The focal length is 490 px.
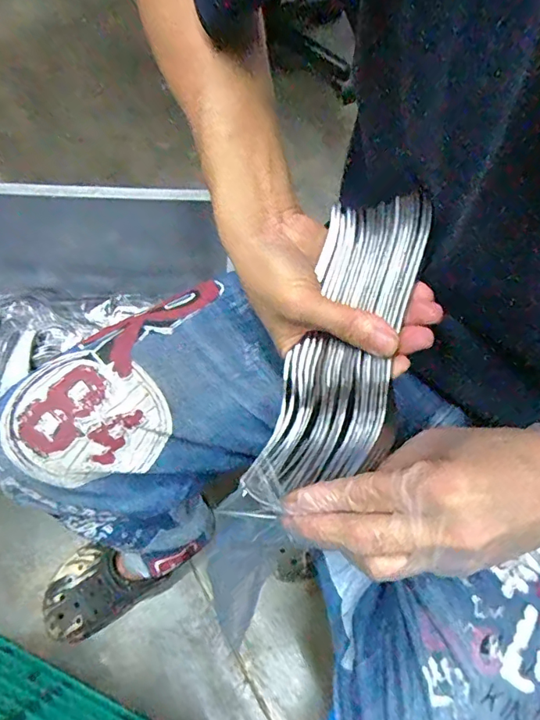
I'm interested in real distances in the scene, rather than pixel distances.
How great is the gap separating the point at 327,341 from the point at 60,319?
68.4cm

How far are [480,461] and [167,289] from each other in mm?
753

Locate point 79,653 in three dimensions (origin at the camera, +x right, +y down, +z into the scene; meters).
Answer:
(-0.289, 0.445, 0.742)

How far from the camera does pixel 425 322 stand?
29.6 cm

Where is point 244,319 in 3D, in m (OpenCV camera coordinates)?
(-0.021, -0.034, 0.414)

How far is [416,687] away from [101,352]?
1.229 ft

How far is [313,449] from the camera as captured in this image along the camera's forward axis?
303 millimetres

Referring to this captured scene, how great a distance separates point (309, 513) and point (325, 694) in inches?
25.51

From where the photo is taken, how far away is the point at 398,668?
41.8 centimetres

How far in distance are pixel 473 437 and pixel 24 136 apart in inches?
55.88

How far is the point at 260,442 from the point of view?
1.377ft

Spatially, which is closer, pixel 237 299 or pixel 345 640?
pixel 237 299

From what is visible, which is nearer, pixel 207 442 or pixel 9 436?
pixel 9 436

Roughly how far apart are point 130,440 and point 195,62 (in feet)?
0.894

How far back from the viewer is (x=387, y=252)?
324 mm

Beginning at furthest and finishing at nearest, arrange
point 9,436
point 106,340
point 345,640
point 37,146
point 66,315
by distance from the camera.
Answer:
point 37,146, point 66,315, point 345,640, point 106,340, point 9,436

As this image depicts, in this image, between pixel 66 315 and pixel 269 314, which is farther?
pixel 66 315

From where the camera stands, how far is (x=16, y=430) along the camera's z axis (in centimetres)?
35.4

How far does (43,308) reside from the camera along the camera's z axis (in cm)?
88.5

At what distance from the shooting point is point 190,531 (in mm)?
673

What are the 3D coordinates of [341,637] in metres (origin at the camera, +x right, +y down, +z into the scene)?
(0.072, 0.280, 0.492)

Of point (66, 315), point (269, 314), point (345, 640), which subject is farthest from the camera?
point (66, 315)

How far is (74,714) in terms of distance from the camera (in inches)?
24.02
